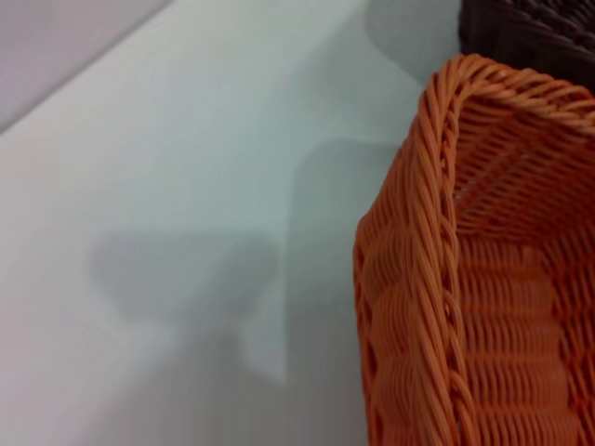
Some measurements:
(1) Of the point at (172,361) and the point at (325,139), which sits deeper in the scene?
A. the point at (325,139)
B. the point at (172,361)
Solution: A
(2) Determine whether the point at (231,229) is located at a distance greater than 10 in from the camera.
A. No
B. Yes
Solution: B
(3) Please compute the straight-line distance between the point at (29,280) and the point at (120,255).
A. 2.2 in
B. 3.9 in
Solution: A
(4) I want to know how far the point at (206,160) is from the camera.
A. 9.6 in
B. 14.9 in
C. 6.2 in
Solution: B
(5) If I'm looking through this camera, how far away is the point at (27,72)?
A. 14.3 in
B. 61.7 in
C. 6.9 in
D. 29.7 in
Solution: A
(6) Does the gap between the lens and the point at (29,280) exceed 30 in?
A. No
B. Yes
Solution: A
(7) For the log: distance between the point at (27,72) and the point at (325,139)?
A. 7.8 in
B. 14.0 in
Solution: A
